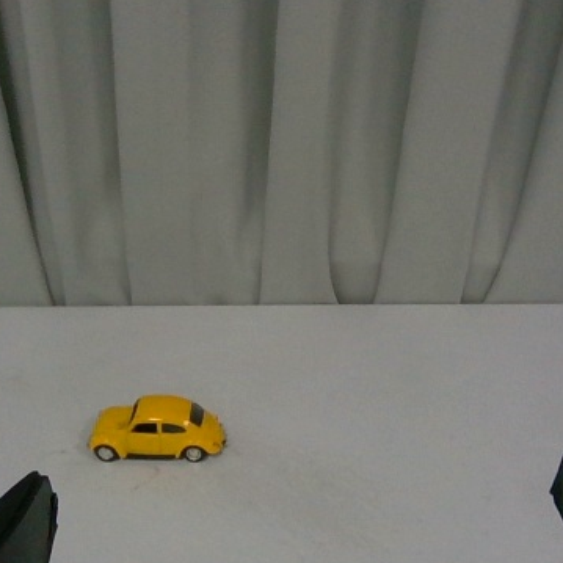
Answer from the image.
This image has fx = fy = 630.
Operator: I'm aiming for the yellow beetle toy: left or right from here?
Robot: Left
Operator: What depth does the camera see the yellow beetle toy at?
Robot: 0.458 meters
